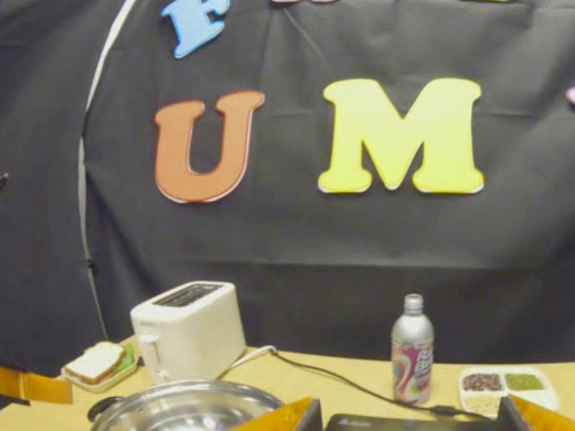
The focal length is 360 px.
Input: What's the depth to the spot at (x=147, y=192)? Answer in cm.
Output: Somewhere near 92.8 centimetres.
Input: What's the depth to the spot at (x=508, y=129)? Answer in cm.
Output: Somewhere near 63.8 centimetres.
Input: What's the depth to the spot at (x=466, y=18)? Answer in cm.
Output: Somewhere near 68.8 centimetres.
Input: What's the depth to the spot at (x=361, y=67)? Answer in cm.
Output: Somewhere near 78.4 centimetres.
